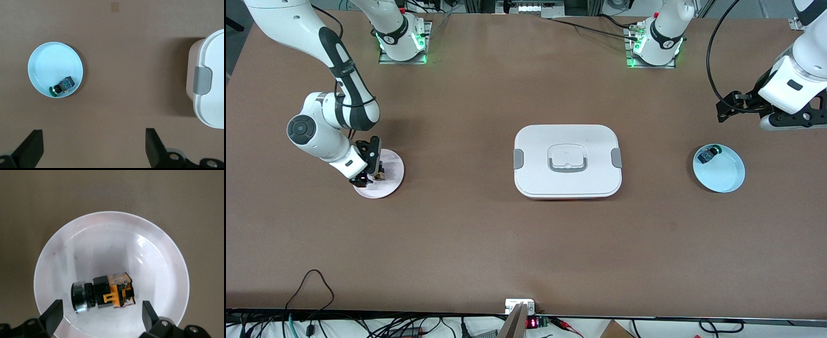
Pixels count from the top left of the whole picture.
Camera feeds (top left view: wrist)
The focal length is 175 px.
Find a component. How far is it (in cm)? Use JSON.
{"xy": [63, 85], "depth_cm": 55.8}
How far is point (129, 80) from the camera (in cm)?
57.0
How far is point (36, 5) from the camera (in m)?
0.563
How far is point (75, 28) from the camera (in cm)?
56.2
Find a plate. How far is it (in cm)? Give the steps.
Pixel: (51, 65)
Opposite edges: (27, 69), (83, 69)
Span in the image = 83 - 27 = 56 px
Real span ≈ 18.9 cm
Depth = focal length × real span / span in the image = 175 × 18.9 / 56 = 59.1 cm
